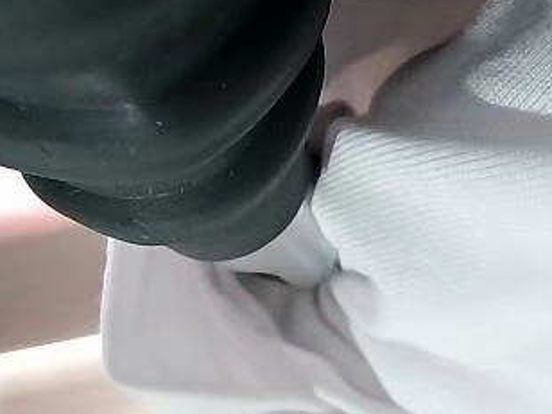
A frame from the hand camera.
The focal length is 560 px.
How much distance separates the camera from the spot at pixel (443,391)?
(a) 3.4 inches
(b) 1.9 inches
a

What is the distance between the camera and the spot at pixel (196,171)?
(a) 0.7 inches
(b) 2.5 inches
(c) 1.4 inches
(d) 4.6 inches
b

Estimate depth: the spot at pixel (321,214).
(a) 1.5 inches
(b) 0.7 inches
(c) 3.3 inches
c

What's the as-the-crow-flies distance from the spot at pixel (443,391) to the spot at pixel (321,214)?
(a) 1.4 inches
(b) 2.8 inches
a

